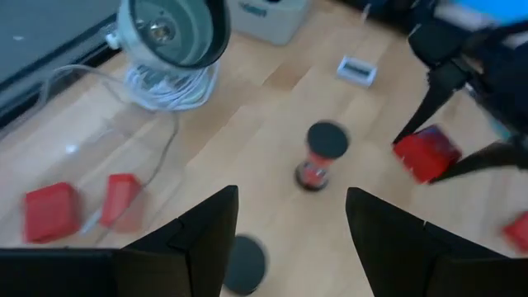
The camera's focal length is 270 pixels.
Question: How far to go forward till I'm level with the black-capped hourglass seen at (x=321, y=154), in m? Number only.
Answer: 0.162

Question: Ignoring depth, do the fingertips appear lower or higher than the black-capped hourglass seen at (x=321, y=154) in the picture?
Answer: lower

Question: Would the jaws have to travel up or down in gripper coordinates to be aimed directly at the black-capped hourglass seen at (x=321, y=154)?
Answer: down

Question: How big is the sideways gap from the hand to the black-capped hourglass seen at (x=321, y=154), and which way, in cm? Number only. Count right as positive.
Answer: 4.6

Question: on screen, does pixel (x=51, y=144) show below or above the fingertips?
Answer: above

